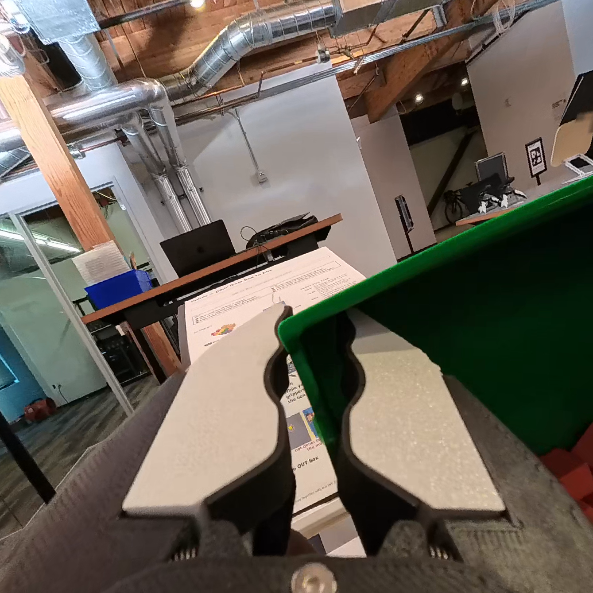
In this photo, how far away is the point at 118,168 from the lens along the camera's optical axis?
3.782 meters

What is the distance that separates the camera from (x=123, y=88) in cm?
276.7

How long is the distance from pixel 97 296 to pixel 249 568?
1711mm

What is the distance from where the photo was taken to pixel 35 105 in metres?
2.436

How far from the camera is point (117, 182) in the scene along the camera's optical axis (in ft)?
12.422

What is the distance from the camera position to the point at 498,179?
10.509 ft

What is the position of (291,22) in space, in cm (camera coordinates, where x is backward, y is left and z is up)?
(-307.9, 2.2, 209.6)

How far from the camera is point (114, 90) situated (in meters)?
2.759

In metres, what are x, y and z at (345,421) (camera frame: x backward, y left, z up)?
(-0.076, -0.011, -0.028)

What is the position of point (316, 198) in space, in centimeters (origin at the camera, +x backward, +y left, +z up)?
(-480.6, -28.7, 122.2)

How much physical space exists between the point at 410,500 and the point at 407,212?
11.162 ft

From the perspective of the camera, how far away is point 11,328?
5.142 metres

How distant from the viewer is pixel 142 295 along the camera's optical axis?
153.2 centimetres

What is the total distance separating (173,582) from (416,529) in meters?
0.038

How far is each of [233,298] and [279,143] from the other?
450.8 centimetres

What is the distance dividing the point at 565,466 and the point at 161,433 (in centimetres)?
22.2

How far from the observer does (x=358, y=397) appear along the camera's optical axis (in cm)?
8.3

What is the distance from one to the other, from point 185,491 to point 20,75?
3.141m
